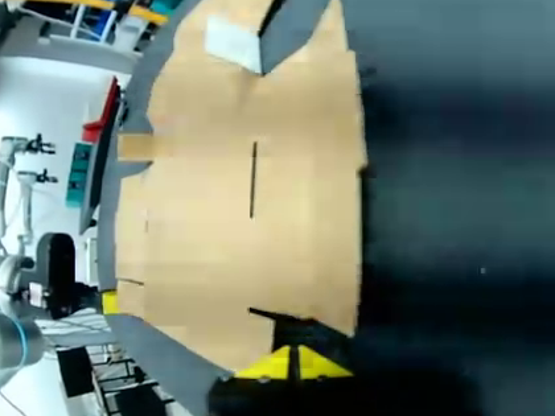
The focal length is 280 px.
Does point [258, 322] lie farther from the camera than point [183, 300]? no
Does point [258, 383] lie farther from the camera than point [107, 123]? no
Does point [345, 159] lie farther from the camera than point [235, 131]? no
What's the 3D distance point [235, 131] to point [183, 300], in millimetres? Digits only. 132
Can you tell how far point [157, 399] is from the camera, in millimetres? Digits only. 2099
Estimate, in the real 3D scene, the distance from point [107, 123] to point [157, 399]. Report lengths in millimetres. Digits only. 2530
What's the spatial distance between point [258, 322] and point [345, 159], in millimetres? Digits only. 91
